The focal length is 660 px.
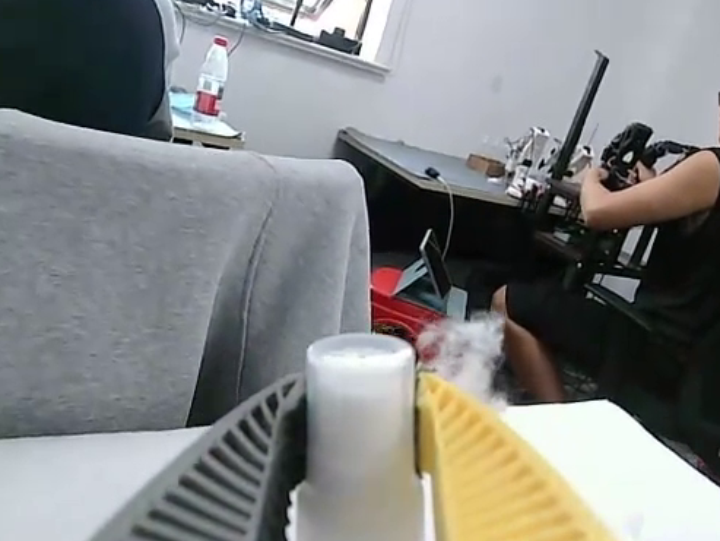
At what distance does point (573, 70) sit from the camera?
271.8 centimetres

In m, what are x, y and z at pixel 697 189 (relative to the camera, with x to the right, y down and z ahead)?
(0.627, -0.150, 1.199)

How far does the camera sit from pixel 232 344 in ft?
1.614

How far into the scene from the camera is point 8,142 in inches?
14.86

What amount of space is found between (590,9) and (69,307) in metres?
2.728

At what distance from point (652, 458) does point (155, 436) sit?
17.20 inches

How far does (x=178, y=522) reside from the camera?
0.283 ft

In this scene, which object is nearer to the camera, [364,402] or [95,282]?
[364,402]

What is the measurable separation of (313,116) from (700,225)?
4.918 feet

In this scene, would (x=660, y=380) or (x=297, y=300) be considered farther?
(x=660, y=380)

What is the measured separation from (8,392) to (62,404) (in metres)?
0.032

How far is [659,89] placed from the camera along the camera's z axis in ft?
9.267

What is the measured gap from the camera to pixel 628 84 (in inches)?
110.62

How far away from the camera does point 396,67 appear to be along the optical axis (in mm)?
2445

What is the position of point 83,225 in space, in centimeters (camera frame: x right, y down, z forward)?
(-16.4, -2.7, 40.2)

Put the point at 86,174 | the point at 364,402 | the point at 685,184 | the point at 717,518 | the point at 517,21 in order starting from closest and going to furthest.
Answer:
the point at 364,402, the point at 86,174, the point at 717,518, the point at 685,184, the point at 517,21

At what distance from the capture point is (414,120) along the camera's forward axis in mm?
2532

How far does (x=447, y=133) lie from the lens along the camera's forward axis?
101.92 inches

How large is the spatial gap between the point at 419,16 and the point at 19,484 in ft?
7.551

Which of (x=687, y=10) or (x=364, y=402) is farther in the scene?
(x=687, y=10)

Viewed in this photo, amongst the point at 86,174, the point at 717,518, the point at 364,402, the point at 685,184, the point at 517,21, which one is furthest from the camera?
the point at 517,21

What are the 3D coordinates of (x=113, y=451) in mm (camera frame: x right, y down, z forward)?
(-163, 119, 450)

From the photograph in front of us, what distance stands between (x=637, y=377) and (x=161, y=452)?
114.1 cm
